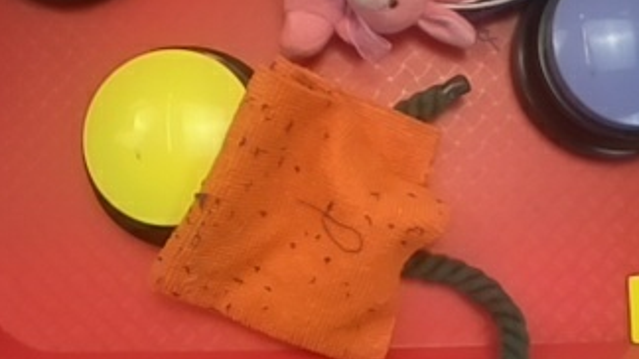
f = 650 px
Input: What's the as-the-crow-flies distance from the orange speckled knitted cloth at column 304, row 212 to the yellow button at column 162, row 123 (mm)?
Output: Somewhere around 65mm.
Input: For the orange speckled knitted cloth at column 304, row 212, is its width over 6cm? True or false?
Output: True
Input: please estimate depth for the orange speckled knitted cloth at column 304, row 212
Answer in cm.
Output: That's 25.6cm.
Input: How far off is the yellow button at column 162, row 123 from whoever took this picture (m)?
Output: The depth is 0.251m.
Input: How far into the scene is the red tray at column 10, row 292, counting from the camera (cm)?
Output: I'd estimate 28.1cm.
